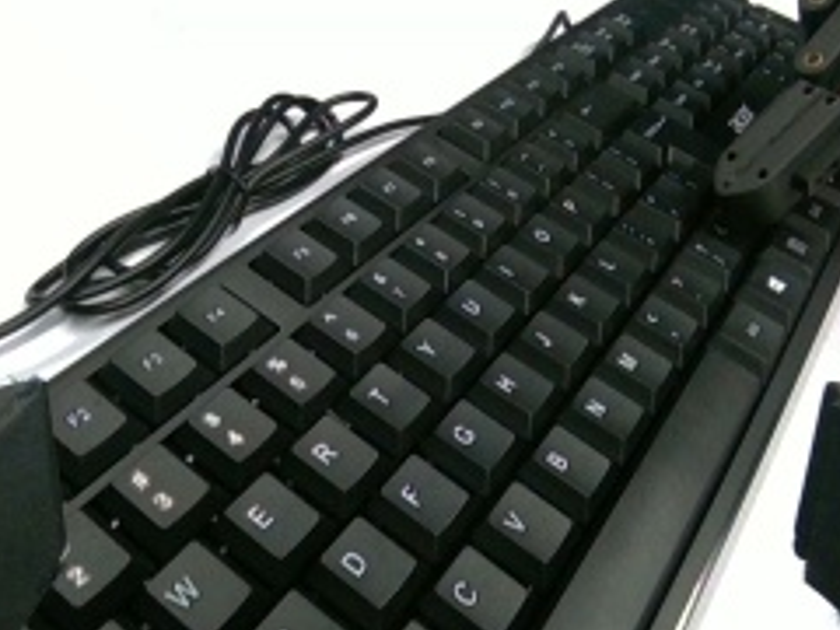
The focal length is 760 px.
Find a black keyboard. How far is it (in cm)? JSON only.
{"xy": [407, 446], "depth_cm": 16.2}
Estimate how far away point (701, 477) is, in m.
0.168
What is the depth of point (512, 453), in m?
0.163
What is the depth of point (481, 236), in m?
0.204
